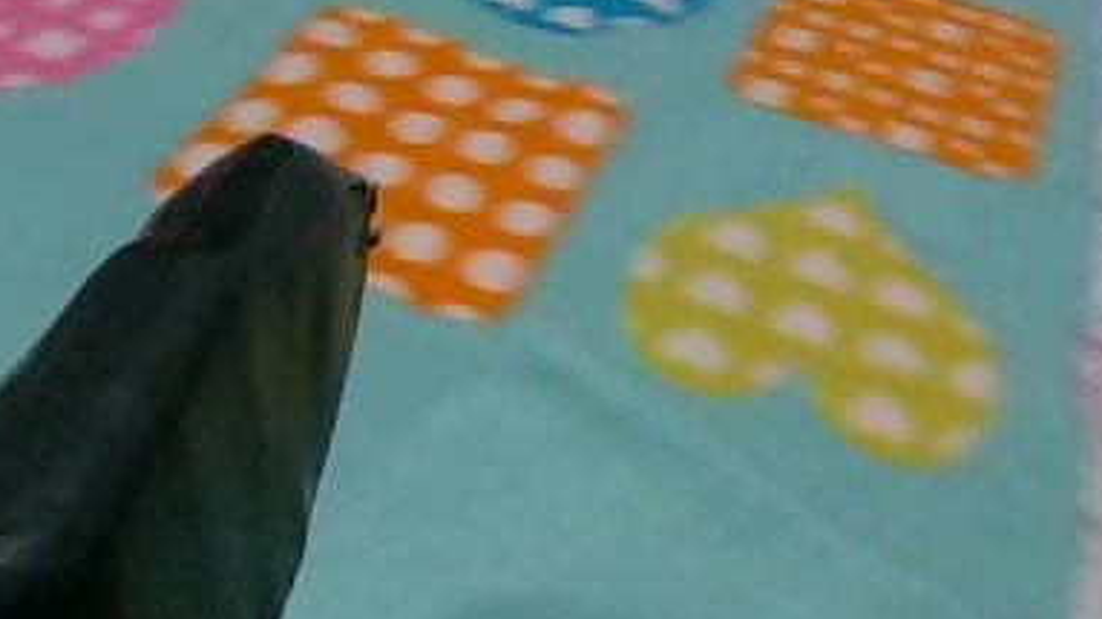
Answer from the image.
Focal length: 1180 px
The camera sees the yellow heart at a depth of 401 millimetres.
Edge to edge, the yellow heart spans 126 millimetres.
